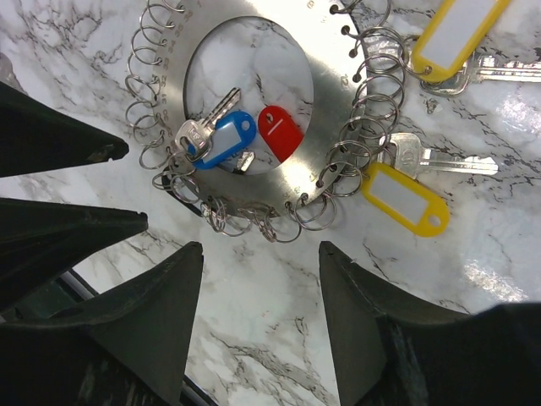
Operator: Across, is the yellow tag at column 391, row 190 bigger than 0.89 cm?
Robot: Yep
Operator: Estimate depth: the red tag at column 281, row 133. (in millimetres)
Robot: About 185 mm
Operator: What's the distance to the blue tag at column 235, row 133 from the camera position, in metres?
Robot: About 0.198 m
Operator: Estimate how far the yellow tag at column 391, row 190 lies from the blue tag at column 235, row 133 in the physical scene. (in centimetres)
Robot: About 9.5 cm
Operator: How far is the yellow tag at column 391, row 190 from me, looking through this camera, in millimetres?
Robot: About 165 mm
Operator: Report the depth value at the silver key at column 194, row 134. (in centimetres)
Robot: About 20.8 cm
